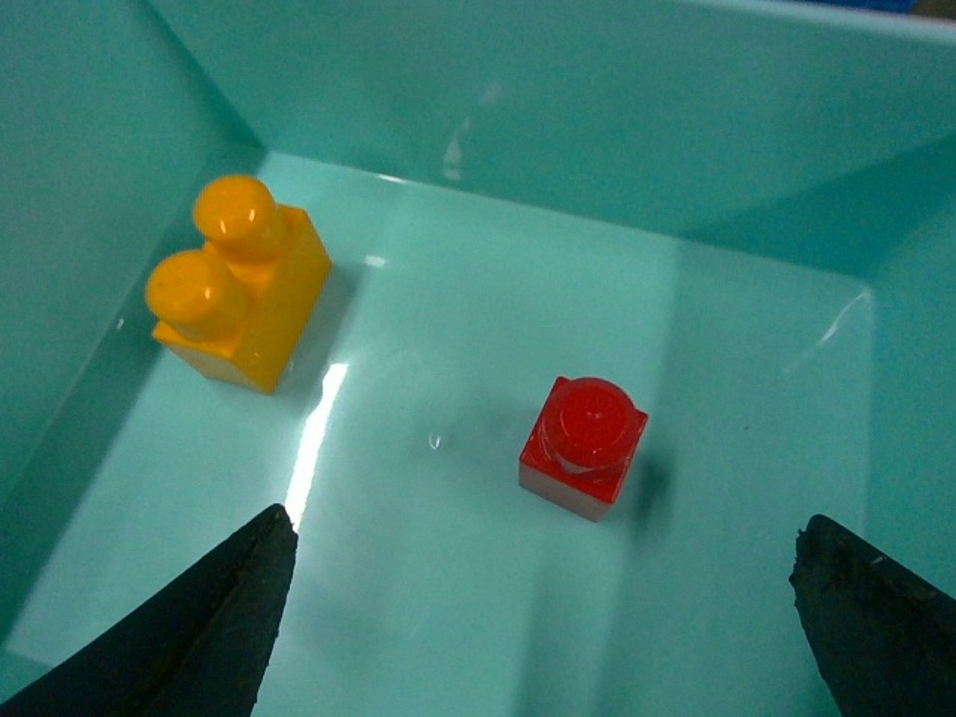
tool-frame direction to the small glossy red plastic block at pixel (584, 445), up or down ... down
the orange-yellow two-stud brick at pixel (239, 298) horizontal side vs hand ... left
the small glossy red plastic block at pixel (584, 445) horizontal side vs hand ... right
